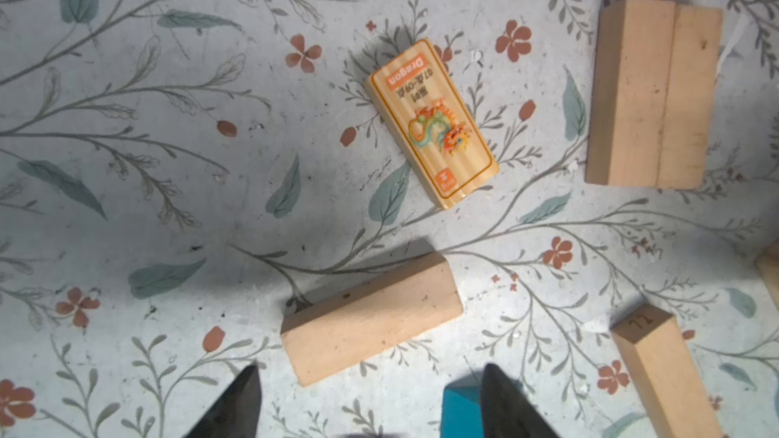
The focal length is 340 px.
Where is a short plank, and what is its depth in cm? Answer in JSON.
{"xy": [384, 312], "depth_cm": 14.2}
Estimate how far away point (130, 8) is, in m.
0.128
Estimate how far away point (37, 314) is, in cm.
13.5
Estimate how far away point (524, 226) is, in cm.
16.1
